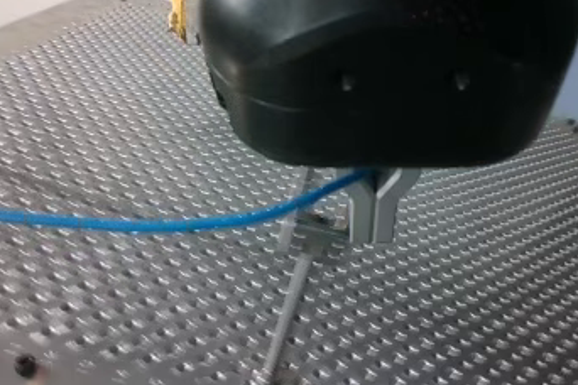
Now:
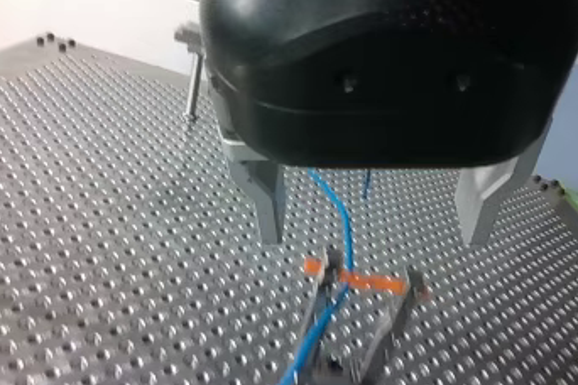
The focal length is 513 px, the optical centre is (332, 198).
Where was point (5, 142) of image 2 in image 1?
[77, 77]
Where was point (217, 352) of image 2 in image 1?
[247, 247]
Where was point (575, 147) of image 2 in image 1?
out of view
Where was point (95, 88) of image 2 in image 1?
[151, 33]
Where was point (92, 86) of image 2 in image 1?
[149, 31]
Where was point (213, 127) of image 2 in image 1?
hidden
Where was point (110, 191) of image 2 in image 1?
[163, 120]
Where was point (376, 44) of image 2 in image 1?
on the gripper
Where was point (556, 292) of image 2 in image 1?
[567, 224]
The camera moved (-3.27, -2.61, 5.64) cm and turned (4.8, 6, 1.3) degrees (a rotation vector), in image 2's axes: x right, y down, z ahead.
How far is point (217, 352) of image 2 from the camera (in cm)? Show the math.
Match in image 1: (247, 247)
Lens distortion: small
Corrected for the turn = (247, 247) rotated by (-4.8, -6, -1.3) degrees = (191, 295)
Disparity in y = 295 - 352 = -57 px
Pixels from centre = 295 - 198 = 97 px
Depth = (focal length · move down - pixels from centre · move ahead) / disparity = (513 · (-2.61) - 97 · 5.64) / (-57) = (-1338.93 - 547.08) / (-57) = -1886.01 / (-57) = 33.1 cm
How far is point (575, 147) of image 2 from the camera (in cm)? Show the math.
Match in image 1: out of view, so can't triangulate
Estimated depth ≈ 116.9 cm
